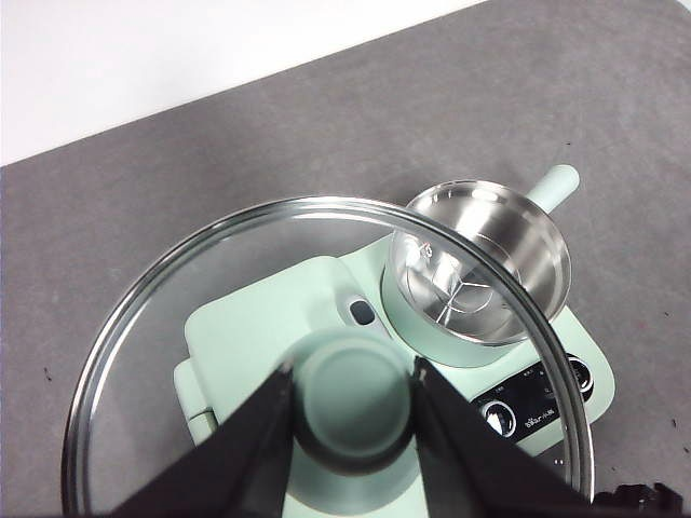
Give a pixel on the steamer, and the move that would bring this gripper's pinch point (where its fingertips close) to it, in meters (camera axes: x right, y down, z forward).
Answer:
(482, 276), offset (0.045, -0.023, 0.053)

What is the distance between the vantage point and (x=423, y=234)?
0.590 ft

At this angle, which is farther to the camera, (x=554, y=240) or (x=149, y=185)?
(x=149, y=185)

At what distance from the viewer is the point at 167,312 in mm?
532

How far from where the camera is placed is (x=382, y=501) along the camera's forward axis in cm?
11.7

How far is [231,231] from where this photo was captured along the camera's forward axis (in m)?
0.167

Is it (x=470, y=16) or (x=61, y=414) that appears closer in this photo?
(x=61, y=414)

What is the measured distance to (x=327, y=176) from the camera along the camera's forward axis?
0.621m

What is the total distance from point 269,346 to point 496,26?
62.3cm

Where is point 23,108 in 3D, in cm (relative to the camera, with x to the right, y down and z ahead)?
(-36.9, -16.9, 54.9)

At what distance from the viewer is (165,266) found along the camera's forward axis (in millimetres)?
158

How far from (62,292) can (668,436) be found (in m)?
0.656

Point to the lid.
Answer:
[194, 270]

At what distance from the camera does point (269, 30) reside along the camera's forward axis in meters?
0.629

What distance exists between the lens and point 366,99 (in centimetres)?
68.1

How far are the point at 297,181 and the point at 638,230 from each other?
0.429 metres

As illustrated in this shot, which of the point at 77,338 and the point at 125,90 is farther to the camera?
the point at 125,90

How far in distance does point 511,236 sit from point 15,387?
50.9cm

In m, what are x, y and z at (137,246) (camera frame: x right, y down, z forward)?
(-0.247, -0.015, 0.564)
